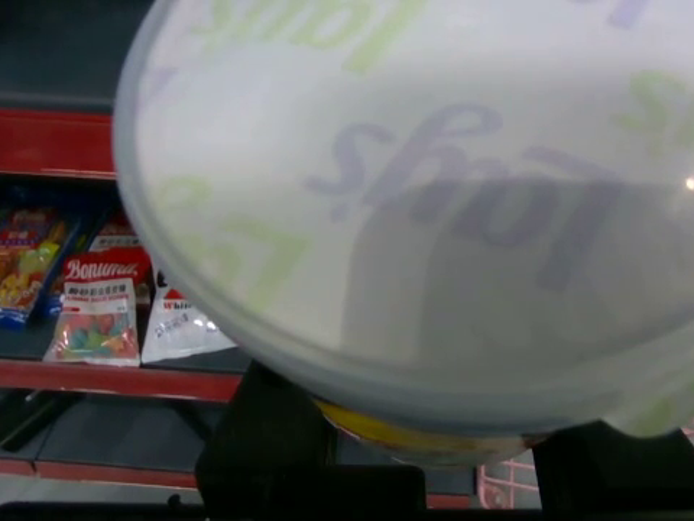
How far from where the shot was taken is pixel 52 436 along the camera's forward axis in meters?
1.02

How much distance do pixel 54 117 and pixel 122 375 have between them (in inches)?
17.69

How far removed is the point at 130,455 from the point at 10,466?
24.4 cm

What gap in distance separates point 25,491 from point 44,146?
1.03m

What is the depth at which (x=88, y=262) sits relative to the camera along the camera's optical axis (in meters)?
0.71

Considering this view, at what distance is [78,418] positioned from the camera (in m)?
1.03

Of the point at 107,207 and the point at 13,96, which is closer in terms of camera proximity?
the point at 13,96

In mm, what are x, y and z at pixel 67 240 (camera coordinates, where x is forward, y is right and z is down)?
(753, -423, -29)

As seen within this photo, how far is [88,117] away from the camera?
0.31 m

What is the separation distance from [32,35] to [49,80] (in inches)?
2.71

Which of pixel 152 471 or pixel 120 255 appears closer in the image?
pixel 120 255

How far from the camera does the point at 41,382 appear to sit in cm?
69.1

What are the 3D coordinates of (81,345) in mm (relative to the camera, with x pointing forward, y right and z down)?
(672, -359, 115)

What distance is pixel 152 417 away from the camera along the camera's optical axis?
3.358 ft

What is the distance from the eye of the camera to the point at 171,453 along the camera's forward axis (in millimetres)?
985

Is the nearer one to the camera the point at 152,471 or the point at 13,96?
the point at 13,96

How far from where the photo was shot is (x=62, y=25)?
37.2 centimetres

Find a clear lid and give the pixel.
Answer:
(473,203)
